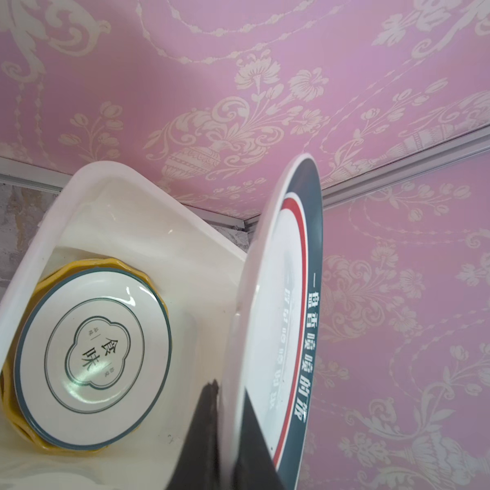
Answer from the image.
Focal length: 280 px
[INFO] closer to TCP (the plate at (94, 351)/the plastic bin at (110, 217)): the plastic bin
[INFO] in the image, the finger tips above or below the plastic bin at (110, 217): below
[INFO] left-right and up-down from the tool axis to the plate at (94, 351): left: 15.2 cm, down: 16.2 cm
